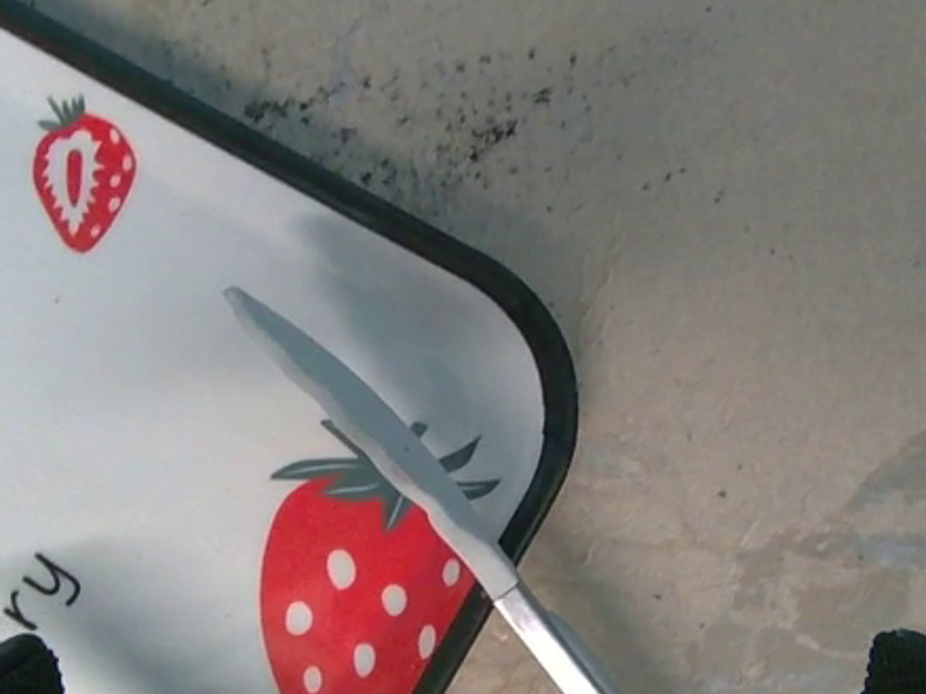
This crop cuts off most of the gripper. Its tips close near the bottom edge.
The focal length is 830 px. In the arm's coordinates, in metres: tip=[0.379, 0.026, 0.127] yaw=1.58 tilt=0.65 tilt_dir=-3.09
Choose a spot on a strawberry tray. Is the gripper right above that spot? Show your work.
Strawberry tray: pixel (39, 437)
Going straight down, the gripper lands at: (479, 605)
Error right in the picture ≈ -0.119 m
Error up in the picture ≈ 0.044 m
Picture right, in the arm's axes = (cos(yaw), sin(yaw)) = (cos(1.58), sin(1.58)) = (-0.009, 1.000)
Picture up, in the arm's axes = (-sin(yaw), cos(yaw)) = (-1.000, -0.009)
Move = error right · picture right + error up · picture up = -0.119 · (-0.009, 1.000) + 0.044 · (-1.000, -0.009) = (-0.043, -0.119) m
Goal = tip + move = (0.379, 0.026) + (-0.043, -0.119) = (0.336, -0.093) m
Length of the move = √((-0.043)² + (-0.119)²) = 0.127 m
Lined up (within 0.02 m)? 0.127 ≥ 0.02, so no
